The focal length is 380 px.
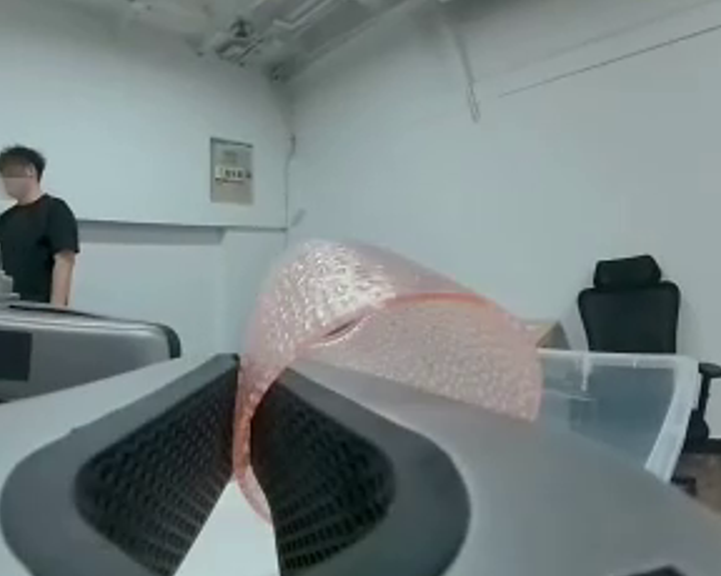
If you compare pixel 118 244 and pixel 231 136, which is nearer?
pixel 118 244

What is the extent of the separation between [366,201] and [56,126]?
244.6 cm

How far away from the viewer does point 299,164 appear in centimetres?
346.6

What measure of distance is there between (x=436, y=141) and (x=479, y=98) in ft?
1.39

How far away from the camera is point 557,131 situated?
2.19 m

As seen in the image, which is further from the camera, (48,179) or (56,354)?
(48,179)

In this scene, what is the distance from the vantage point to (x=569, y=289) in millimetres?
2300

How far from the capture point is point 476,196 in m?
2.55

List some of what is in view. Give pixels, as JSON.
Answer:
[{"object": "cup", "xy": [419, 326]}]

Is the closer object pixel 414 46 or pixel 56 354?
pixel 56 354

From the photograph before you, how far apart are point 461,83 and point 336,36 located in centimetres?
125.3

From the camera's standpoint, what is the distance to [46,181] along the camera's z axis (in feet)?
6.15

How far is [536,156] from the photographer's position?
2292 millimetres

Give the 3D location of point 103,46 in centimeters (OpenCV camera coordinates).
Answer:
(-188.0, -172.7, 197.9)

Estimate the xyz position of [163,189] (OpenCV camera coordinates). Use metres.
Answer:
(-1.490, -0.700, 2.572)

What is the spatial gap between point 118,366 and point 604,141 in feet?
8.48

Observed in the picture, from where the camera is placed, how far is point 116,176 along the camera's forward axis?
7.401ft

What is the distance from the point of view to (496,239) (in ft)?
8.25
